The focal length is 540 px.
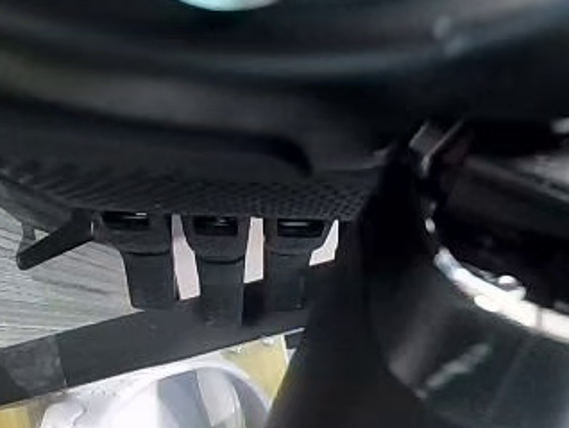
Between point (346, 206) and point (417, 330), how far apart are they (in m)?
0.027

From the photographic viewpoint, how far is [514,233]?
0.199 feet

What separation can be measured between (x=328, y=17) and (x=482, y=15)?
0.012m

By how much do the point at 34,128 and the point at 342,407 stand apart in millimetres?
43

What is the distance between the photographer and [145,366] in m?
0.187

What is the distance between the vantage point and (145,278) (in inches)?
6.25

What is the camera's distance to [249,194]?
7.3 cm

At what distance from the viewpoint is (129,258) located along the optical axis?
148 millimetres

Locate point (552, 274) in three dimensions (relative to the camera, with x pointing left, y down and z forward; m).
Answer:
(-0.030, 0.007, 0.060)

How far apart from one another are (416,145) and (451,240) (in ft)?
0.037

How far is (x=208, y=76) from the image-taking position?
0.049 m

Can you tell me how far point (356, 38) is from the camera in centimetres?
4.7

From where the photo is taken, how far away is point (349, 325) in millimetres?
60

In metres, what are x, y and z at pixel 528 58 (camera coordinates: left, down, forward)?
(-0.020, -0.013, 0.048)

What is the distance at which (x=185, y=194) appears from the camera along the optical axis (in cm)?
7.5

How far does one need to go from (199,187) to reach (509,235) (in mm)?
38

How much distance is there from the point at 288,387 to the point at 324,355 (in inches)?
0.41

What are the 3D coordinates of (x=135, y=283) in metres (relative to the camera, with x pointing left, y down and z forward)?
(0.045, 0.021, 0.164)
